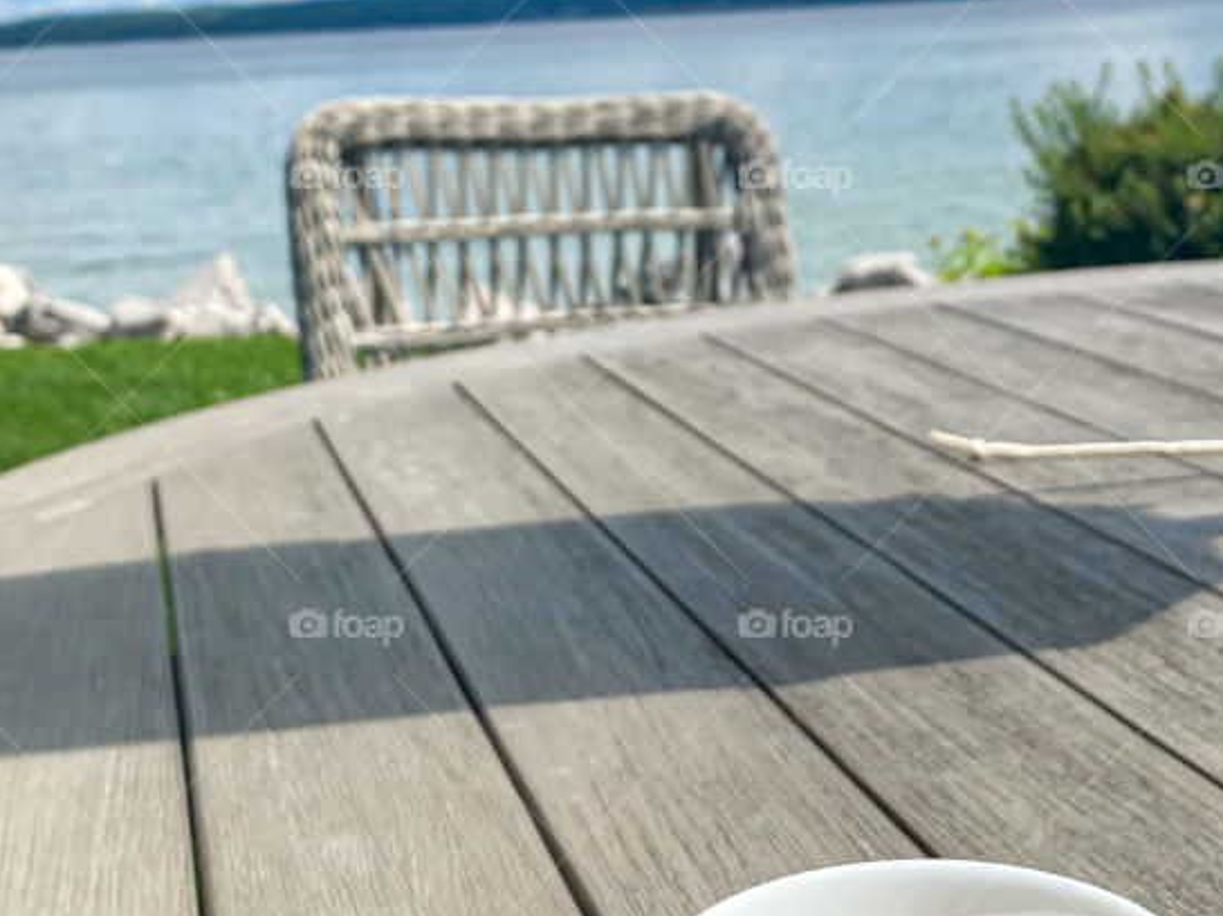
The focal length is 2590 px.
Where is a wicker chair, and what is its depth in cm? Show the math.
Pixel: (526, 216)
Edges: (290, 239), (779, 194)
Apparent span = √((779 − 290)² + (239 − 194)²) = 491 px
Real span ≈ 52.0 cm
Distance = focal length × real span / apparent span = 2590 × 52.0 / 491 = 274.3 cm
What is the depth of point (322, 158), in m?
2.591
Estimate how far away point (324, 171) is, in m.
2.579
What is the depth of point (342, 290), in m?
2.579
